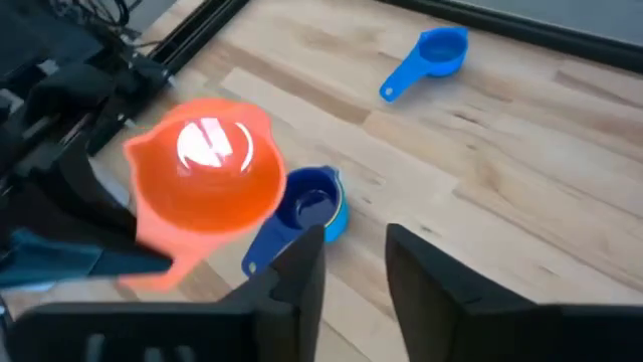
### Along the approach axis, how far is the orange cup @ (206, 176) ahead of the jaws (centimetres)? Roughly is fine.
Around 7cm forward.

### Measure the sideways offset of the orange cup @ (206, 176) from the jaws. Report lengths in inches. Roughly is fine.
Roughly 3in to the left for the orange cup @ (206, 176).

